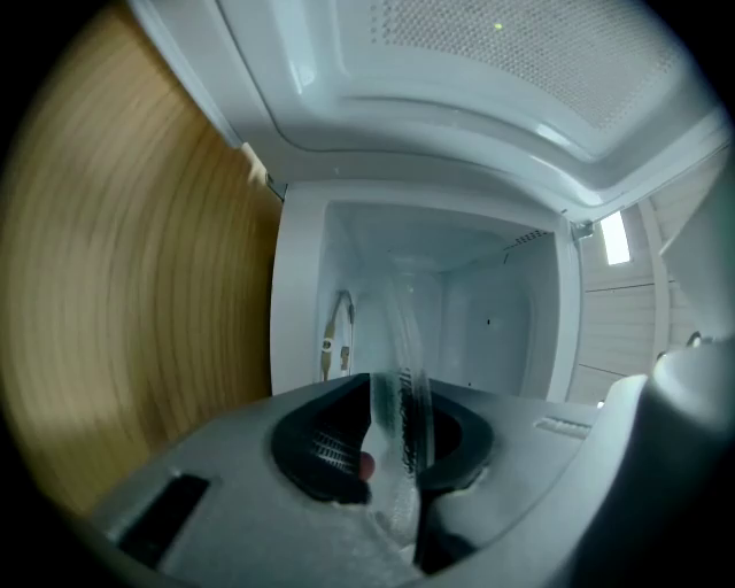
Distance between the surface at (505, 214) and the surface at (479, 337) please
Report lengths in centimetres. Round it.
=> around 17 centimetres
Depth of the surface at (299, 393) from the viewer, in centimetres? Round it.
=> around 7 centimetres
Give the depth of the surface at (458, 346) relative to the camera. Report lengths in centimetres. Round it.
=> around 26 centimetres
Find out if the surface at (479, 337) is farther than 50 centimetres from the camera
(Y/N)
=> N
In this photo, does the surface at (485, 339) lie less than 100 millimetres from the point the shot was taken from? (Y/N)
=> N
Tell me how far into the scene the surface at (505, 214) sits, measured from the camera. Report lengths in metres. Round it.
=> around 0.10 metres
